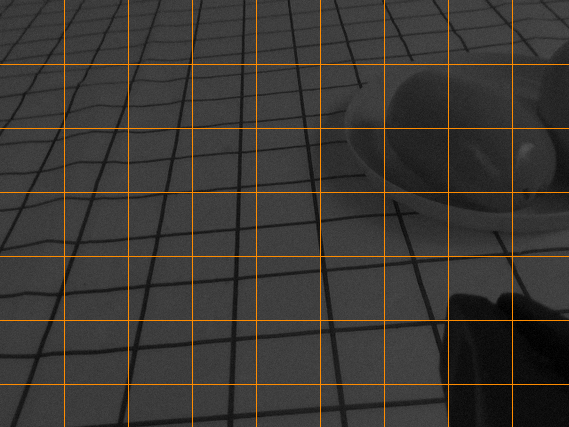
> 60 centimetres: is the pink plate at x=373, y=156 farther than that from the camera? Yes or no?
No
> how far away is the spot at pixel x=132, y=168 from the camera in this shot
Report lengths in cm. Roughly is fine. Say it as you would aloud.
Thirty-nine centimetres
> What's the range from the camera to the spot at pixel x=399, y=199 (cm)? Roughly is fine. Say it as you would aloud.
Thirty-one centimetres
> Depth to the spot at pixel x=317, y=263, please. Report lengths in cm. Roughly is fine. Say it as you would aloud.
Thirty centimetres
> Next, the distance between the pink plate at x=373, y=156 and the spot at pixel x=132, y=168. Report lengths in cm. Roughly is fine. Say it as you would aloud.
Seventeen centimetres
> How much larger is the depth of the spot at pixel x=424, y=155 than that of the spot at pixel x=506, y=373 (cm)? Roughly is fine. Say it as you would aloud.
Twenty-three centimetres
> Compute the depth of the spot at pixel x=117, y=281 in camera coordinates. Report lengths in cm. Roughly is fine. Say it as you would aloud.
Thirty centimetres
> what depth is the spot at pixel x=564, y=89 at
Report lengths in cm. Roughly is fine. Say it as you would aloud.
Thirty centimetres
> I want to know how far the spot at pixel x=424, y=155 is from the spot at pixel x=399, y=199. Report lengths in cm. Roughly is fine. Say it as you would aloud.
Three centimetres
